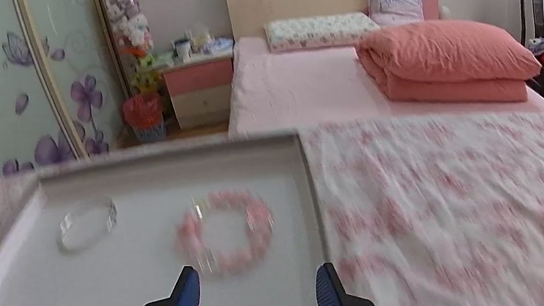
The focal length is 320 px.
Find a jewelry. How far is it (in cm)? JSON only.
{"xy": [208, 261], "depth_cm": 23.8}
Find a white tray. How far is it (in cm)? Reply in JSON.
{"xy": [33, 289], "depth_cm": 23.6}
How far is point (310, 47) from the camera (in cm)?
161.0
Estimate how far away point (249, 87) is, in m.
1.32
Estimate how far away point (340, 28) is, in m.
1.60
